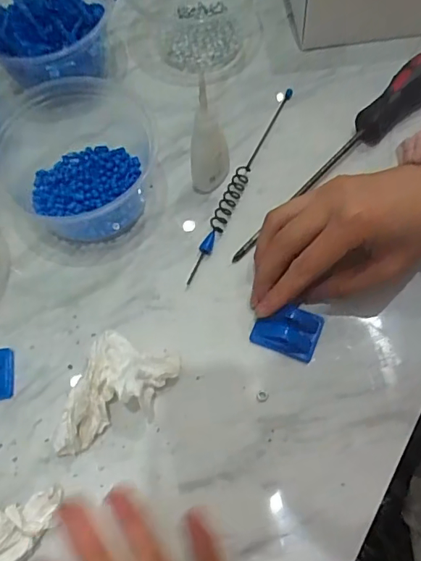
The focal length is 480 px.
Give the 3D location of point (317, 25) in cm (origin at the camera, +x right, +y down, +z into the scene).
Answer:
(8.9, -20.9, 42.0)

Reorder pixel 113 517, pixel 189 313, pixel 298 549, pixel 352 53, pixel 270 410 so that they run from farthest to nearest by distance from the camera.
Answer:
1. pixel 352 53
2. pixel 189 313
3. pixel 270 410
4. pixel 298 549
5. pixel 113 517

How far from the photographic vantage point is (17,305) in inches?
13.94

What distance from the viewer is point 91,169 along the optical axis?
0.386m

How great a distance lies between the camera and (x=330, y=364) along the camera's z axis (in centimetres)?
31.7

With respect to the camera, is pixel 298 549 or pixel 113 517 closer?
pixel 113 517

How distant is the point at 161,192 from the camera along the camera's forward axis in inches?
15.23

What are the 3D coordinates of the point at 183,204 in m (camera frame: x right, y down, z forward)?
(-0.020, -0.057, 0.381)

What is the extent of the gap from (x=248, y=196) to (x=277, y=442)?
0.184m

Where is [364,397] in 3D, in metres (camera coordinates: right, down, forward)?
(0.101, 0.076, 0.304)

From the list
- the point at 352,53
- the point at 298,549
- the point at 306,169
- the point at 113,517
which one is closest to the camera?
the point at 113,517

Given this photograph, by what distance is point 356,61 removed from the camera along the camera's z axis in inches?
16.82

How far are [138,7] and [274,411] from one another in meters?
0.362

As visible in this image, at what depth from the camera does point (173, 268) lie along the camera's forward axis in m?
0.360

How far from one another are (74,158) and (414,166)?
249 millimetres

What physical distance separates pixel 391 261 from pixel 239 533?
0.194m

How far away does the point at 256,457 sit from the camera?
0.294m

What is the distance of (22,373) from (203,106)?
214 mm

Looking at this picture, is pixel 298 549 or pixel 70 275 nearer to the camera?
pixel 298 549

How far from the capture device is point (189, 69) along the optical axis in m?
0.435

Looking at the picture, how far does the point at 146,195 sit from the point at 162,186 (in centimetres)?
1.5

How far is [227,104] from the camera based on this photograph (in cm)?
41.7

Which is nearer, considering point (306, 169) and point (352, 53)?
point (306, 169)
